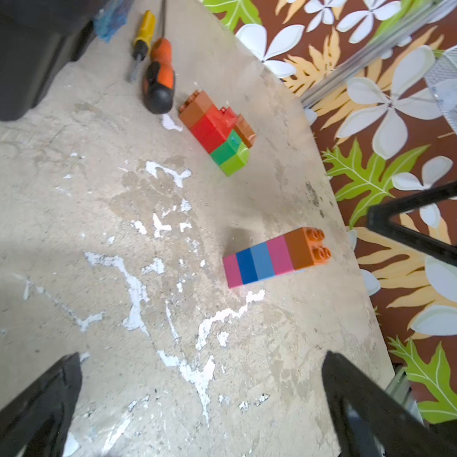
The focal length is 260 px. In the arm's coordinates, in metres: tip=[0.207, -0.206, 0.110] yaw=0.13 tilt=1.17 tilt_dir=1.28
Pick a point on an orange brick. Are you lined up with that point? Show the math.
Orange brick: at (308, 253)
Spot straight below the gripper: (92, 375)
Error right in the image ~ 0.124 m
Error up in the image ~ 0.084 m
Image right, in the arm's axes = (cos(yaw), sin(yaw)) = (cos(0.13), sin(0.13)) = (0.992, 0.130)
Image up, in the arm's axes = (-sin(yaw), cos(yaw)) = (-0.130, 0.992)
Move = error right * image right + error up * image up = 0.124 * (0.992, 0.130) + 0.084 * (-0.130, 0.992) = (0.112, 0.099) m
New position = tip + move = (0.207, -0.206) + (0.112, 0.099) = (0.319, -0.107) m
Distance to move = sqrt(0.112**2 + 0.099**2) = 0.149 m
Lined up (within 0.02 m)? 0.149 >= 0.02, so no
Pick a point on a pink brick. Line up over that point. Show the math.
Pink brick: at (277, 245)
Spot straight below the gripper: (92, 375)
Error right in the image ~ 0.120 m
Error up in the image ~ 0.097 m
Image right, in the arm's axes = (cos(yaw), sin(yaw)) = (cos(0.13), sin(0.13)) = (0.992, 0.130)
Image up, in the arm's axes = (-sin(yaw), cos(yaw)) = (-0.130, 0.992)
Move = error right * image right + error up * image up = 0.120 * (0.992, 0.130) + 0.097 * (-0.130, 0.992) = (0.106, 0.112) m
New position = tip + move = (0.207, -0.206) + (0.106, 0.112) = (0.313, -0.094) m
Distance to move = sqrt(0.106**2 + 0.112**2) = 0.154 m
Already lined up (within 0.02 m)? 0.154 >= 0.02, so no
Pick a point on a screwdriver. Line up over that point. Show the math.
Screwdriver: at (143, 40)
Spot straight below the gripper: (92, 375)
Error right in the image ~ -0.020 m (as if seen from straight overhead; perspective puts the point's pixel right of the landing spot)
Error up in the image ~ 0.305 m
Image right, in the arm's axes = (cos(yaw), sin(yaw)) = (cos(0.13), sin(0.13)) = (0.992, 0.130)
Image up, in the arm's axes = (-sin(yaw), cos(yaw)) = (-0.130, 0.992)
Move = error right * image right + error up * image up = -0.020 * (0.992, 0.130) + 0.305 * (-0.130, 0.992) = (-0.059, 0.300) m
New position = tip + move = (0.207, -0.206) + (-0.059, 0.300) = (0.148, 0.094) m
Distance to move = sqrt((-0.059)**2 + 0.300**2) = 0.306 m
Already lined up (within 0.02 m)? 0.306 >= 0.02, so no
